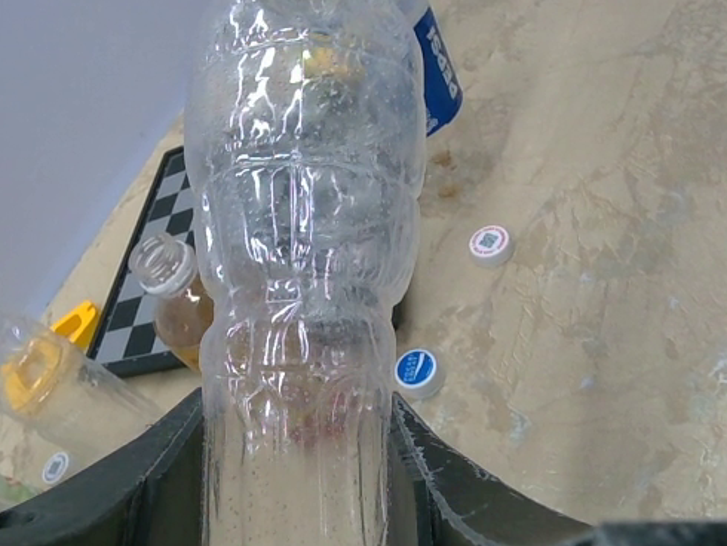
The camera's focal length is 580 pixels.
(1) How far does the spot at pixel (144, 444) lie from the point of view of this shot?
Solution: 4.0 inches
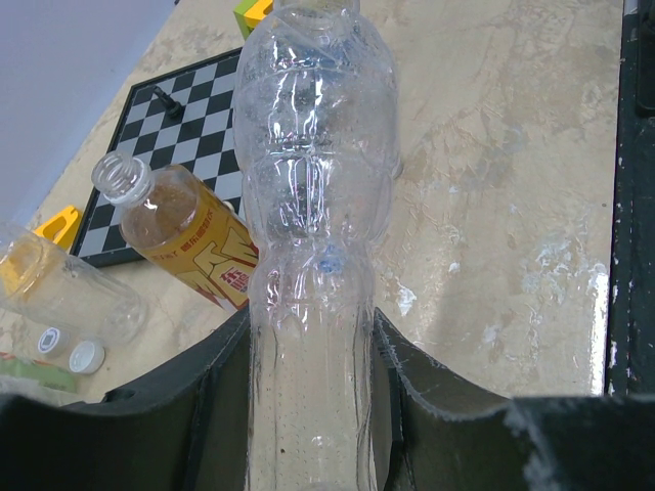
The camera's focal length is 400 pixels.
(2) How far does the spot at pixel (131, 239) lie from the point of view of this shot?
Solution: 9.9 inches
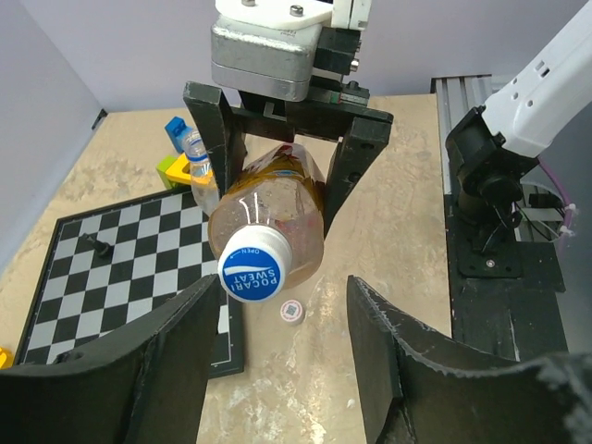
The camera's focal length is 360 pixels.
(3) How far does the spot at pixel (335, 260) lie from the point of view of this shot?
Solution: 19.4 inches
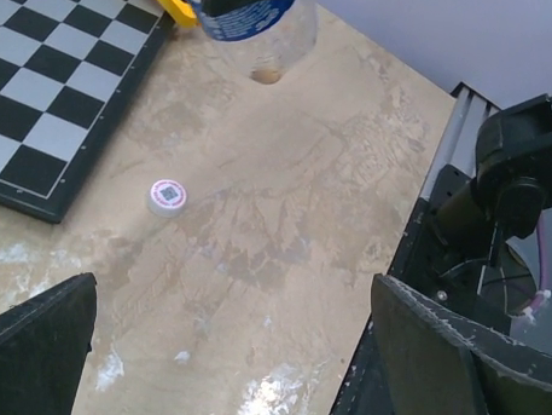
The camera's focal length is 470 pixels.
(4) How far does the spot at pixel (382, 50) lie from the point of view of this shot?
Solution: 26.0 inches
